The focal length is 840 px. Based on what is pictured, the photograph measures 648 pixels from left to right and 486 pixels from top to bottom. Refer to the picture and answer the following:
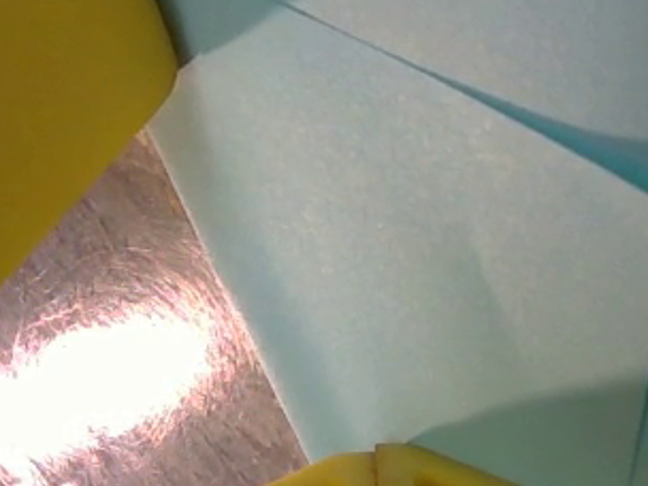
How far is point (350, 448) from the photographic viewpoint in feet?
0.330

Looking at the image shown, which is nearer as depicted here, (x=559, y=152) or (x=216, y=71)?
(x=559, y=152)

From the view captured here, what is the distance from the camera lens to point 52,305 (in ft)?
0.542

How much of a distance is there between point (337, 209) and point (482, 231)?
19mm

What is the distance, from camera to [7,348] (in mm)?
202

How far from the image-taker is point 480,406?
0.261ft

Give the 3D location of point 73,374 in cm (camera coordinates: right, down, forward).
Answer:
(-5.0, 2.6, 17.1)

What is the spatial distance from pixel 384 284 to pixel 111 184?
58 millimetres

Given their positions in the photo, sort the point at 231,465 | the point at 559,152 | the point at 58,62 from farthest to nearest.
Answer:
1. the point at 231,465
2. the point at 58,62
3. the point at 559,152

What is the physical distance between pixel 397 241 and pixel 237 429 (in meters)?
0.054

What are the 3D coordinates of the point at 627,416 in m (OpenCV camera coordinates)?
(0.024, 0.014, 0.066)

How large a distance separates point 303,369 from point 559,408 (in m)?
0.038

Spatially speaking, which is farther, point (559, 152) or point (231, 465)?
point (231, 465)

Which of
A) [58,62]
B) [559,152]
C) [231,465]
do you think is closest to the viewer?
[559,152]

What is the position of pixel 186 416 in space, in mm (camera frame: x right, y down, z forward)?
(-22, 27, 135)

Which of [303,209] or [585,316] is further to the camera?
[303,209]

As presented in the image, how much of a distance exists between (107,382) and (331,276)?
0.267 feet

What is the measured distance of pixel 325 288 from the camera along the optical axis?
3.63 inches

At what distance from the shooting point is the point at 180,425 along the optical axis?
13.8 cm

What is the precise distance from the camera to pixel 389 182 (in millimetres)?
78

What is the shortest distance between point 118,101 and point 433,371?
44mm

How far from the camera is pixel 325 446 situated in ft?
0.344

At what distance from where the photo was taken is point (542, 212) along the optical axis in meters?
0.065
